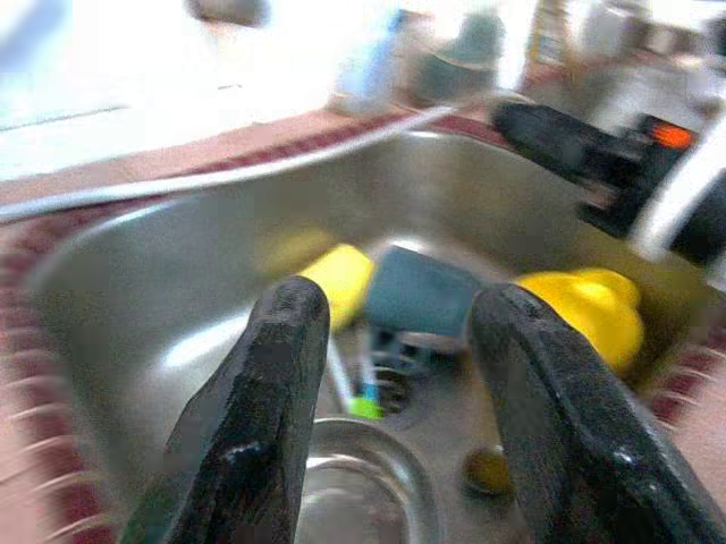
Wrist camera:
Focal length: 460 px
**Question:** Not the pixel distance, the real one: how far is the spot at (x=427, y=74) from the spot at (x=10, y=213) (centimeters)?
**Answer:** That's roughly 36.7 cm.

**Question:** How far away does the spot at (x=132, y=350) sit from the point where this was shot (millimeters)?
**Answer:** Its depth is about 333 mm.

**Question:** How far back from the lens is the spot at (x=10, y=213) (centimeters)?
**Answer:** Close to 28.5 cm.

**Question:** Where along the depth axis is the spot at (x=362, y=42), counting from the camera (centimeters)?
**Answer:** Estimated at 42.2 cm.

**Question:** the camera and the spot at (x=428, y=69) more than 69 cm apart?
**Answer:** no

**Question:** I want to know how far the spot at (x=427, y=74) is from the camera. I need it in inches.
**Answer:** Somewhere near 17.9 in.

